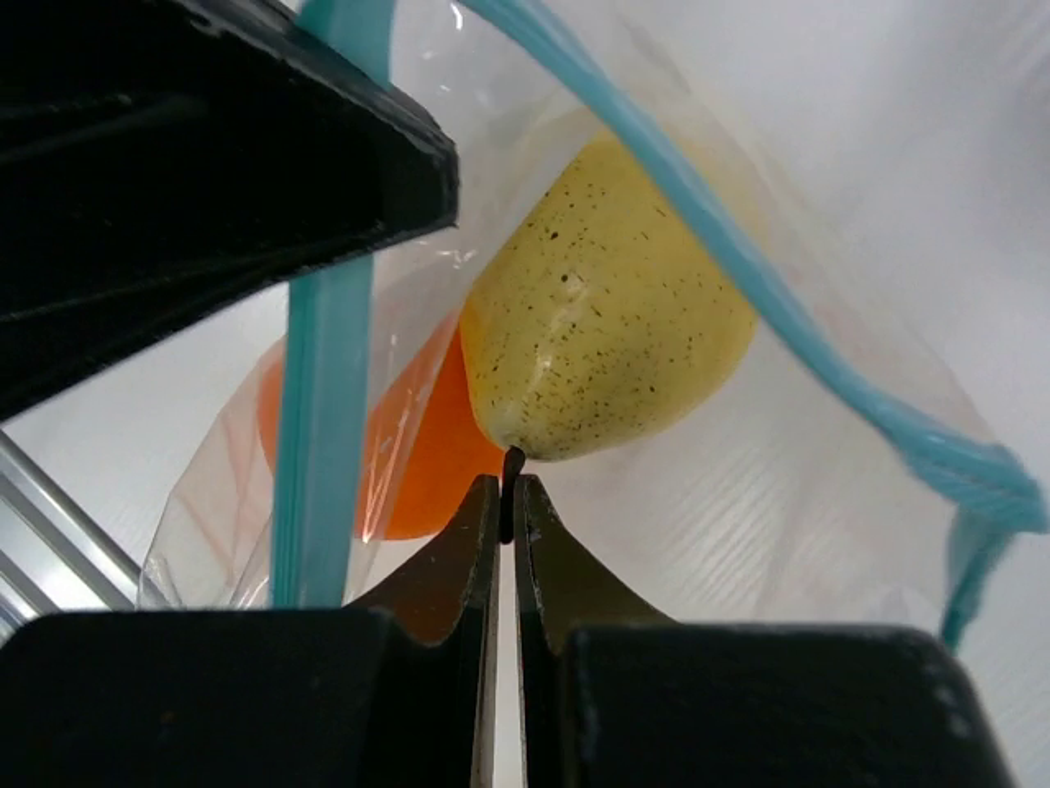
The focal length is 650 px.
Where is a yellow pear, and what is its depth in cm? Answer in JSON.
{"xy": [602, 324], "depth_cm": 13.4}
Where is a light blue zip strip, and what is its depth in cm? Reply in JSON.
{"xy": [330, 302], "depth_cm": 9.5}
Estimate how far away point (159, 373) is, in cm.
28.1
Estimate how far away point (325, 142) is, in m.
0.074
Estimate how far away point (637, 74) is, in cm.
23.7
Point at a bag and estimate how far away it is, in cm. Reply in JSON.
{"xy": [840, 488], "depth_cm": 23.6}
